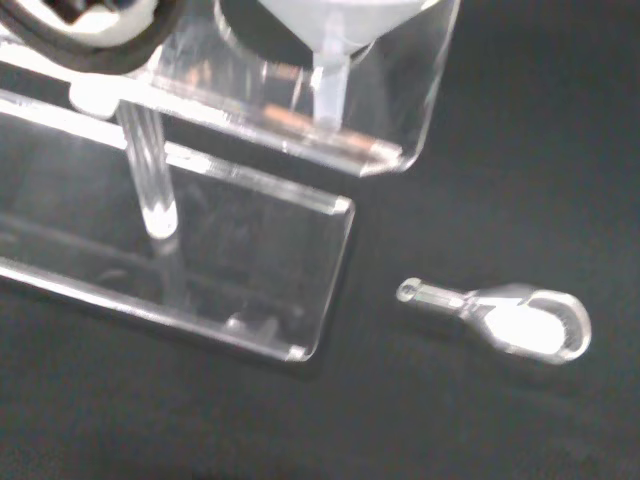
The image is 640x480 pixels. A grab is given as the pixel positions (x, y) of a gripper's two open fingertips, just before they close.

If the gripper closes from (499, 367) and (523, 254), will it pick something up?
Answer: Yes

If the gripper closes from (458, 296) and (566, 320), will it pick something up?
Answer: No

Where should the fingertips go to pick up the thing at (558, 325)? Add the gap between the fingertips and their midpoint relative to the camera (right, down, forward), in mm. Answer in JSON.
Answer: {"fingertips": [[510, 344], [520, 276]], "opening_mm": 41, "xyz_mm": [108, 38, 344]}

